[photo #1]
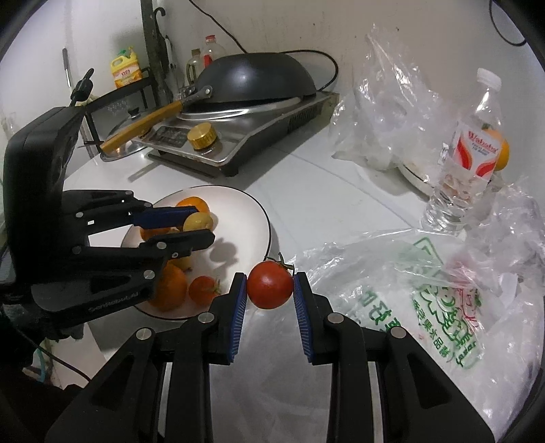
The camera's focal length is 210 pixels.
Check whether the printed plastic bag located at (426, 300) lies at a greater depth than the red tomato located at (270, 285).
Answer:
Yes
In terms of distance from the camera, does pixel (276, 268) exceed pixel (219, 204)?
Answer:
No
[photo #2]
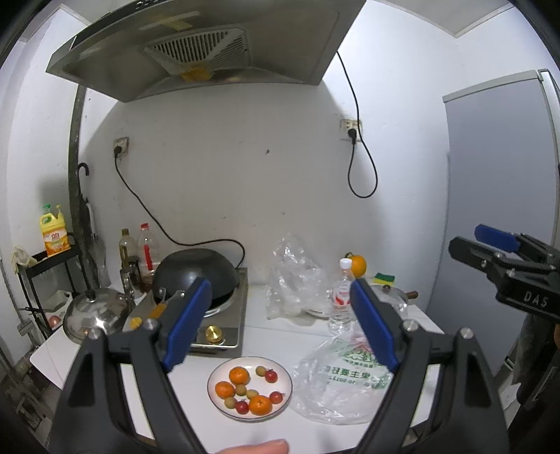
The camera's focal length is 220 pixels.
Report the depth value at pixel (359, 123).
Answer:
Close to 76.7 centimeters.
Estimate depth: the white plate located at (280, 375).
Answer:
That's 39.0 centimeters.
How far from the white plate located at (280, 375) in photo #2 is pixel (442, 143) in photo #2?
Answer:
I get 118.3 centimeters.
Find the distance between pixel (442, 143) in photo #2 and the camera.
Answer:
Estimated at 78.5 centimeters.
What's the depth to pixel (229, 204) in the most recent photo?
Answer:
Around 81.6 centimeters.
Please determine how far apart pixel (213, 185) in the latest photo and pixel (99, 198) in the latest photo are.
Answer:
Straight line: 63.2 centimeters.
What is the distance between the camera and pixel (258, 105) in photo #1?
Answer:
That's 32.9 centimeters.
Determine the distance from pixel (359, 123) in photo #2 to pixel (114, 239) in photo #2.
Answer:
My estimate is 123.9 centimeters.
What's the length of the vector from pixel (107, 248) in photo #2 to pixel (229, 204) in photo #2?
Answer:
The distance is about 69.8 centimeters.
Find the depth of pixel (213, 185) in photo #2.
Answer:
Maybe 79.8 centimeters.
